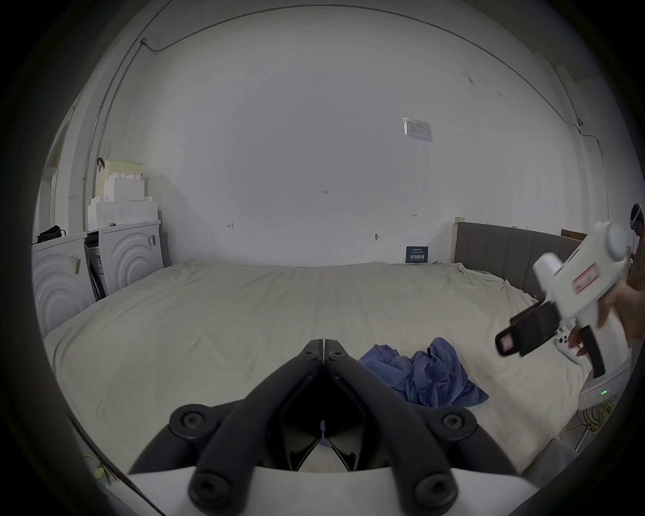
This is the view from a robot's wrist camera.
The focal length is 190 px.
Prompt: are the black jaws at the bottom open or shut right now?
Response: the gripper's jaws are closed, with the tips together.

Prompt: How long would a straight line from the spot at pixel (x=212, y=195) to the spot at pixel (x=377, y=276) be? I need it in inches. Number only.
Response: 47.0

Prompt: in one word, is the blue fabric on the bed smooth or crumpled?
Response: crumpled

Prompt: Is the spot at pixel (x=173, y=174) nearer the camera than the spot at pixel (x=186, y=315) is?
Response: nope

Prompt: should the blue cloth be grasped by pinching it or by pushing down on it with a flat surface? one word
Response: pinching

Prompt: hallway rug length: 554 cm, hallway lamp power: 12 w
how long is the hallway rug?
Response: 554 cm

